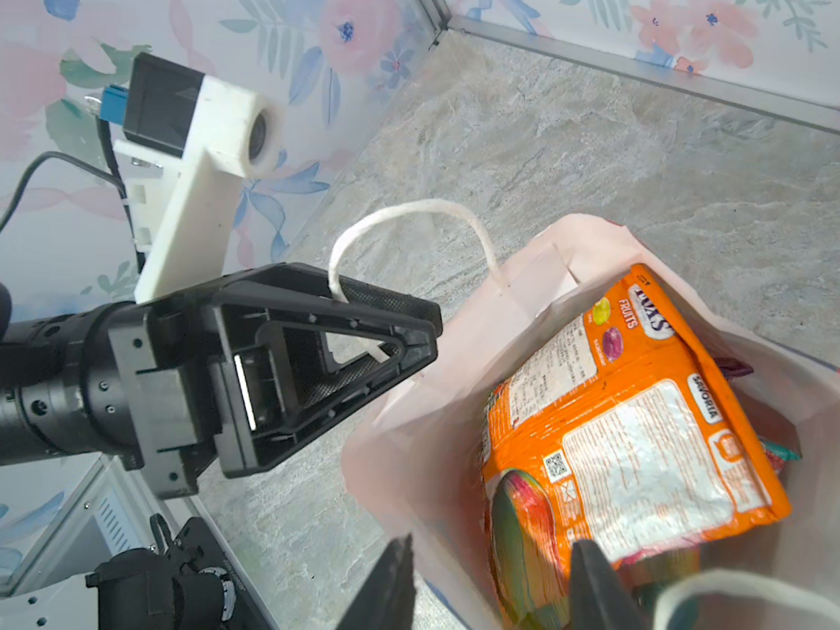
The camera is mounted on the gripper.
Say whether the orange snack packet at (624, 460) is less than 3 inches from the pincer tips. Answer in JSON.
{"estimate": false}

